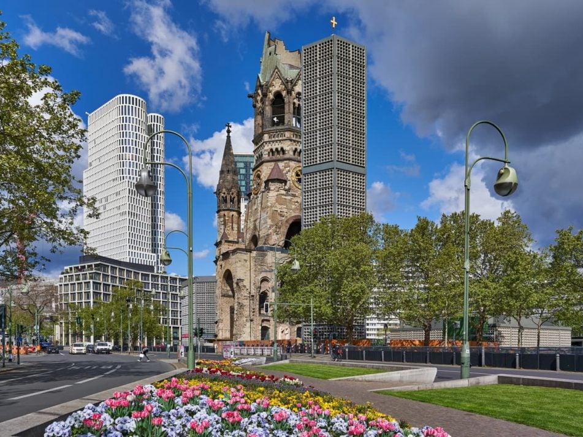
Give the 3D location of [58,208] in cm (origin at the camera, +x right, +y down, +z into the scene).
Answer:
(-1116, -47, 2723)

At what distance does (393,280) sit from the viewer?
5483 cm

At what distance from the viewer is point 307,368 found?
101 ft

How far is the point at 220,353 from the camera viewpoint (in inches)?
2875

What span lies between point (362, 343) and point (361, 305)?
4507 millimetres

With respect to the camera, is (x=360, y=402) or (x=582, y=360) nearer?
(x=360, y=402)

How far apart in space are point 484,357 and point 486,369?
3100 millimetres

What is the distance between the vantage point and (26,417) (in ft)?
22.2

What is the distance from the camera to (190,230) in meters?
21.4

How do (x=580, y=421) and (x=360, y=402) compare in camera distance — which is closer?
(x=580, y=421)

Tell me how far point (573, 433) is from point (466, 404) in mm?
3901

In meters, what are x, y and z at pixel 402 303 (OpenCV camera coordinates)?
(10.24, 7.81, 52.20)

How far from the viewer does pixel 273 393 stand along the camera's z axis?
35.0ft

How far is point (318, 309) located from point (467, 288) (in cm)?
3963

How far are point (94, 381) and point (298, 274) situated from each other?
42.3 m

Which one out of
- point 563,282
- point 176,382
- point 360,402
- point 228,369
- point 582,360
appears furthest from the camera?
point 563,282

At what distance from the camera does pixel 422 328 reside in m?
70.7

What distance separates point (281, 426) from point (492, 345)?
141 ft

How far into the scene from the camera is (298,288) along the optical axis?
62182mm

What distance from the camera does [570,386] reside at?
55.3ft

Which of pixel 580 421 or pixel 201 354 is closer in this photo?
pixel 580 421

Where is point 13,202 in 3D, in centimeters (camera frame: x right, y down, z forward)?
(-1253, -72, 2562)

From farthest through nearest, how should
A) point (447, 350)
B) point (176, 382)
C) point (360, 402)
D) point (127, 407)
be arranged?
point (447, 350), point (360, 402), point (176, 382), point (127, 407)
